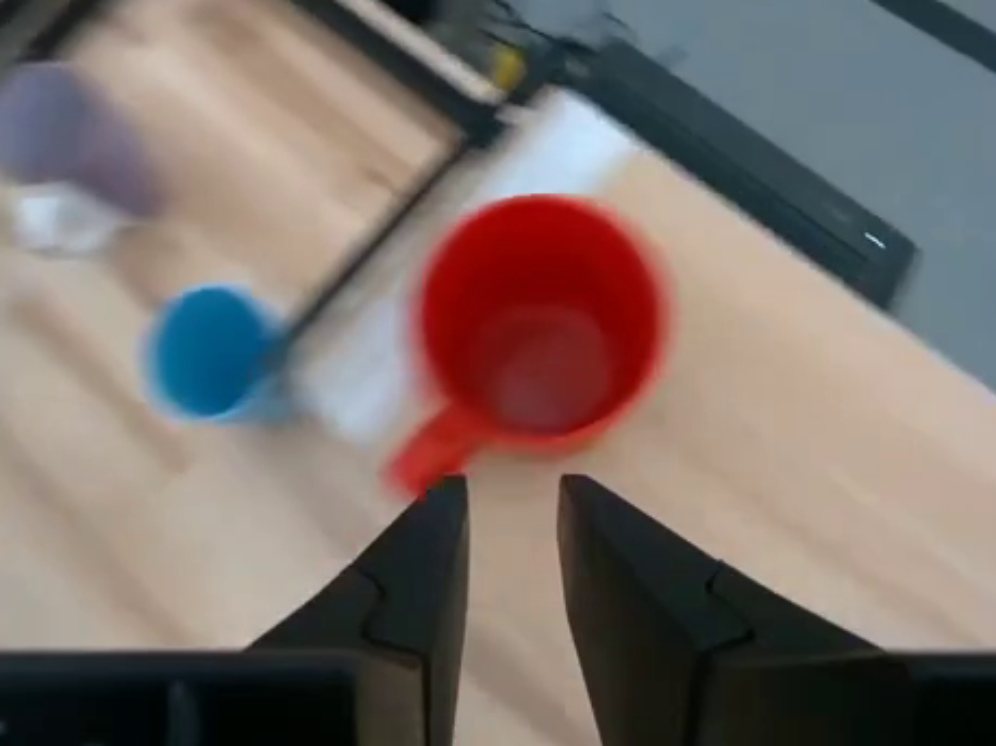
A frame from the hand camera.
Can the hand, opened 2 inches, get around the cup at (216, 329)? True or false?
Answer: false
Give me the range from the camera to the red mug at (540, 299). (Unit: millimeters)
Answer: It's about 325 millimeters away.
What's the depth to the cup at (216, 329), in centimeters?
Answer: 43.3 centimeters.
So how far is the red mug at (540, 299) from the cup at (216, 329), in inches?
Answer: About 8.5 inches, straight-line.
